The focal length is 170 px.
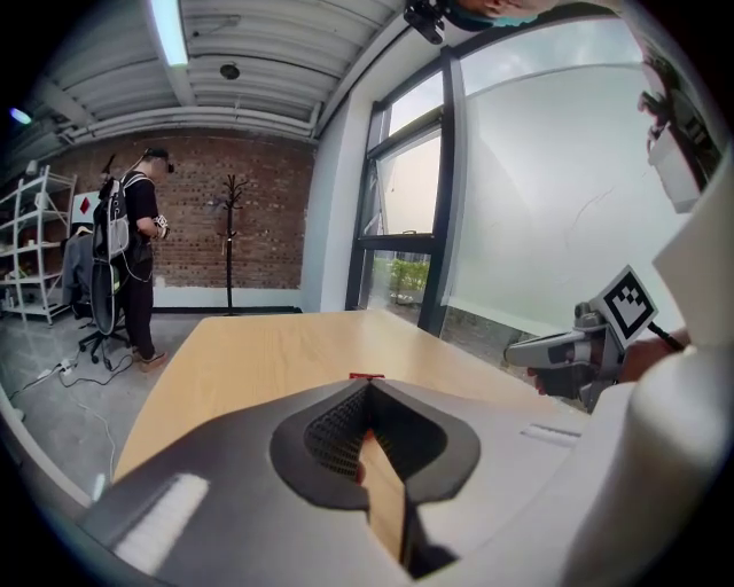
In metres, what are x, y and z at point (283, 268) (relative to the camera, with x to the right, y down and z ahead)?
(-1.175, -0.345, 2.344)

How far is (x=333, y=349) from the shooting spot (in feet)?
1.215

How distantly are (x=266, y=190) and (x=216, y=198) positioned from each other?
67.4cm

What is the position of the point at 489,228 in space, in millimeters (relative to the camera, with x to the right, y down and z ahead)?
(572, -297, 674)

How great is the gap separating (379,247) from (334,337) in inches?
40.22

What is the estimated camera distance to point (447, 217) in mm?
731

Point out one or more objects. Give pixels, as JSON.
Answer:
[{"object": "tape", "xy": [368, 376]}]

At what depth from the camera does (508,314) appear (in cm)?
60.9

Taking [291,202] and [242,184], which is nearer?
[242,184]

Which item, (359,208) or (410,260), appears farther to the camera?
(359,208)

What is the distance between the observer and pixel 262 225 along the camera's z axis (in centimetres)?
203.2

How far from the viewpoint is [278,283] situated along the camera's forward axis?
234.9 cm

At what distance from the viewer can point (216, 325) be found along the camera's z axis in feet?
1.229

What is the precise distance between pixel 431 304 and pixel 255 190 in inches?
98.00

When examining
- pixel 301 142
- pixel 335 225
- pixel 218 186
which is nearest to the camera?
pixel 335 225

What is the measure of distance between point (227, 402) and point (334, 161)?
1834mm

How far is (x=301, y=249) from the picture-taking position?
2.399 m

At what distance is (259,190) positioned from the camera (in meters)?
1.885
